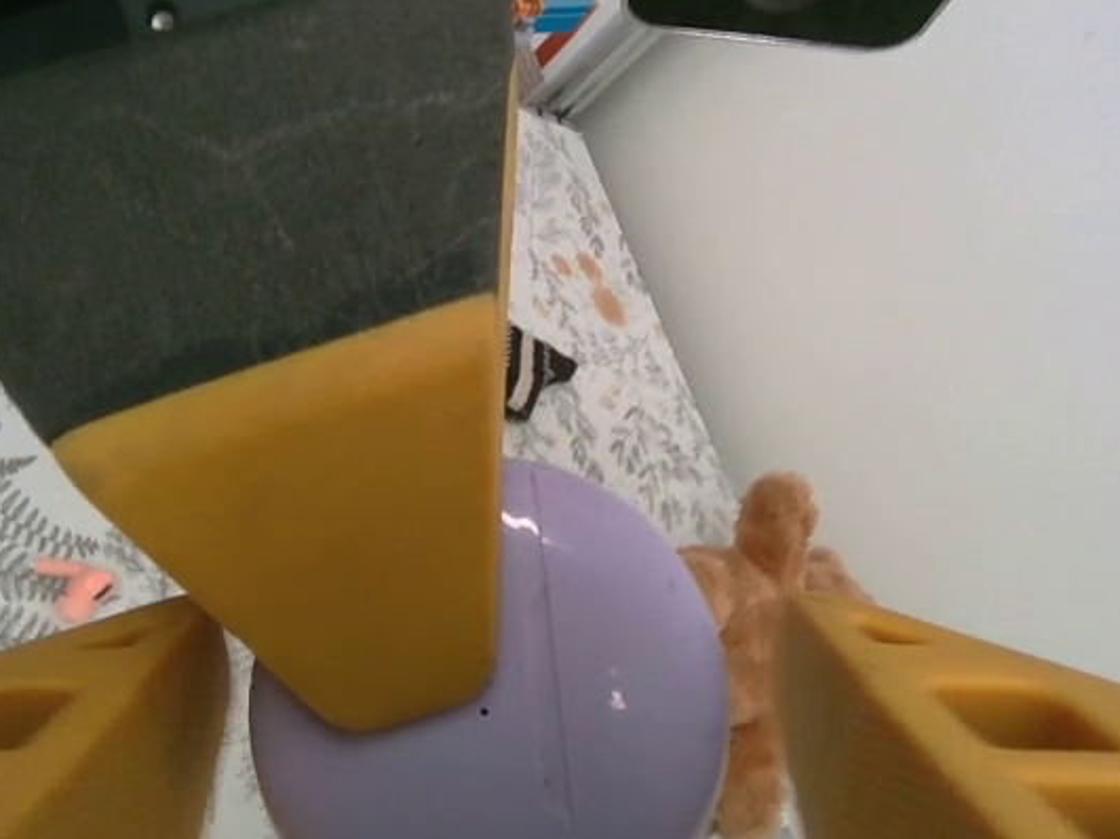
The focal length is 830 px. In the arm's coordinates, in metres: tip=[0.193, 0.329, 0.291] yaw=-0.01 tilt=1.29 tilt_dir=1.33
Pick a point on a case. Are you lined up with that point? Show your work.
Case: pixel (633, 715)
Going straight down, the gripper lands at: (500, 636)
Error right in the image ≈ 0.006 m
Error up in the image ≈ -0.010 m
Image right, in the arm's axes = (cos(yaw), sin(yaw)) = (cos(-0.01), sin(-0.01)) = (1.000, -0.010)
Image up, in the arm's axes = (-sin(yaw), cos(yaw)) = (0.010, 1.000)
Move = error right * image right + error up * image up = 0.006 * (1.000, -0.010) + (-0.010) * (0.010, 1.000) = (0.006, -0.010) m
Target = tip + move = (0.193, 0.329) + (0.006, -0.010) = (0.199, 0.319) m
Distance to move = sqrt(0.006^2 + (-0.010)^2) = 0.012 m
Lined up (within 0.02 m)? 0.012 < 0.02, so yes
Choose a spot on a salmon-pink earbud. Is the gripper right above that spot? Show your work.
Salmon-pink earbud: pixel (74, 582)
Going straight down, the gripper lands at: (500, 636)
Error right in the image ≈ 0.002 m
Error up in the image ≈ 0.108 m
Image right, in the arm's axes = (cos(yaw), sin(yaw)) = (cos(-0.01), sin(-0.01)) = (1.000, -0.010)
Image up, in the arm's axes = (-sin(yaw), cos(yaw)) = (0.010, 1.000)
Move = error right * image right + error up * image up = 0.002 * (1.000, -0.010) + 0.108 * (0.010, 1.000) = (0.003, 0.108) m
Target = tip + move = (0.193, 0.329) + (0.003, 0.108) = (0.196, 0.437) m
Distance to move = sqrt(0.003^2 + 0.108^2) = 0.108 m
Lined up (within 0.02 m)? 0.108 >= 0.02, so no
